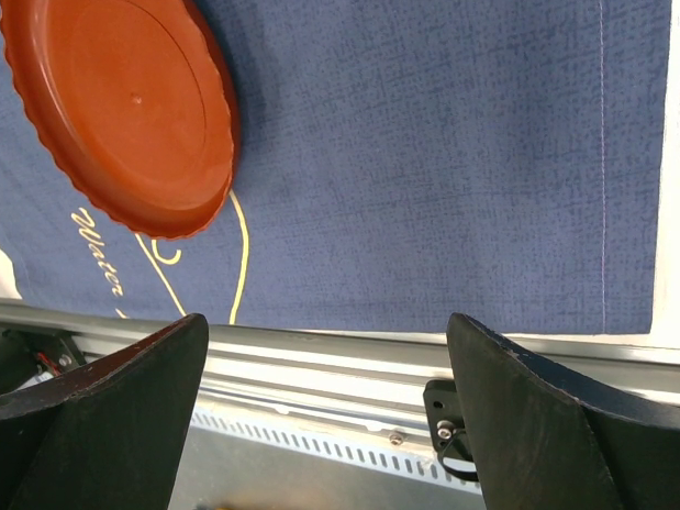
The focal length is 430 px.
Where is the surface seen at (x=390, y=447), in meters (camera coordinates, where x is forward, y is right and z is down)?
(0.343, 0.041, 0.155)

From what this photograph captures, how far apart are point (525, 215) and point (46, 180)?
14.01 inches

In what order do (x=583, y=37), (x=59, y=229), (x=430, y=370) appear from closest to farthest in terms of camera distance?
(x=583, y=37) → (x=430, y=370) → (x=59, y=229)

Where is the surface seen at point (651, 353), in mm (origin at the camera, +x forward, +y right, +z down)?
(238, 174, 55)

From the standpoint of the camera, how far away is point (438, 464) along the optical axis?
1.087 ft

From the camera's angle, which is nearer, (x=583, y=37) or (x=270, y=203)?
(x=583, y=37)

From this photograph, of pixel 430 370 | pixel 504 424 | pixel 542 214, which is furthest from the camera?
pixel 430 370

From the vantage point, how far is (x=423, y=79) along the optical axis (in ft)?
0.63

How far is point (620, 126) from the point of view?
17.2 cm

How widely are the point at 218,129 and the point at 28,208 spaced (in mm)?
247

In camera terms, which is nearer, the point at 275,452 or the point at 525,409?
the point at 525,409

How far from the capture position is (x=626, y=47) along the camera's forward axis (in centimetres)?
15.9

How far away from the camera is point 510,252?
218 millimetres

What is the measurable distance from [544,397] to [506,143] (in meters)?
0.14

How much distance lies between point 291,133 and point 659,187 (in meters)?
0.17

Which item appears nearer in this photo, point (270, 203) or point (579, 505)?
point (579, 505)

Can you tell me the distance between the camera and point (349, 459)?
37.6 centimetres

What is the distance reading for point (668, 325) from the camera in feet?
0.68

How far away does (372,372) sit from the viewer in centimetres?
31.4

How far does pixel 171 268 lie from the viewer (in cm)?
33.7

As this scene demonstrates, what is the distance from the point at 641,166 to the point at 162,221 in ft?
0.89

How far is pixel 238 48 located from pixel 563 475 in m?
0.22

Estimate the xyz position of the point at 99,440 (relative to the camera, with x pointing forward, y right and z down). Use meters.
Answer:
(0.079, -0.045, 0.035)
